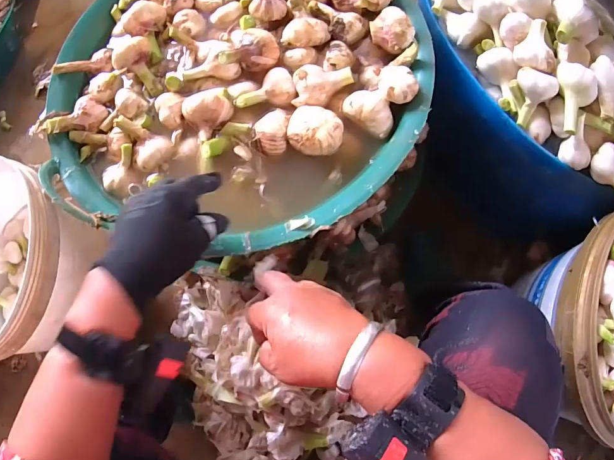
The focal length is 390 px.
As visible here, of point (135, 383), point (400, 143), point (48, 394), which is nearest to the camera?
point (48, 394)

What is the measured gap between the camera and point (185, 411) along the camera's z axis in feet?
2.005

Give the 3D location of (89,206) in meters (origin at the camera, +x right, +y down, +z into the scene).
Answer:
(-0.254, -0.030, 0.404)

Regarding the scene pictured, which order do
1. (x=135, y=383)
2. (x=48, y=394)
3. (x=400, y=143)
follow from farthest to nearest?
(x=400, y=143) > (x=135, y=383) > (x=48, y=394)

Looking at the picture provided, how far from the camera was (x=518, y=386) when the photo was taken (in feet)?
0.812

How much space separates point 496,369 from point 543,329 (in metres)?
0.065

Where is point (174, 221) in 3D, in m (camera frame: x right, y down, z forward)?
(-0.105, -0.008, 0.297)

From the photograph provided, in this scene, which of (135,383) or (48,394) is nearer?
(48,394)

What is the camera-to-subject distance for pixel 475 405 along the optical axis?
0.740ft

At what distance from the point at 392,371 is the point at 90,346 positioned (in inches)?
8.17

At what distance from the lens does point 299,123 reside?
0.425 metres

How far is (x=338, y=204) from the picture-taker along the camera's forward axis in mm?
401

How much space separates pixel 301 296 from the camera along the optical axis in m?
0.278

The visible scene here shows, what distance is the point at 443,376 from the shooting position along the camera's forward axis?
23.1 centimetres

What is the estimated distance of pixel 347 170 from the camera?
1.422 feet

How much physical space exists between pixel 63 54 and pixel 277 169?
0.394 metres

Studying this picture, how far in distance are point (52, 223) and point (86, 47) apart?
0.288 m

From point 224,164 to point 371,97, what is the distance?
7.32 inches

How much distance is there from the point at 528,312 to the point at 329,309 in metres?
0.175

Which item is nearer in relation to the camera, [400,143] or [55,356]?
[55,356]

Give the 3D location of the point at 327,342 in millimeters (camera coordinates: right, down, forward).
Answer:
(14, 72, 245)

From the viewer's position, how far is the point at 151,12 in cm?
46.4
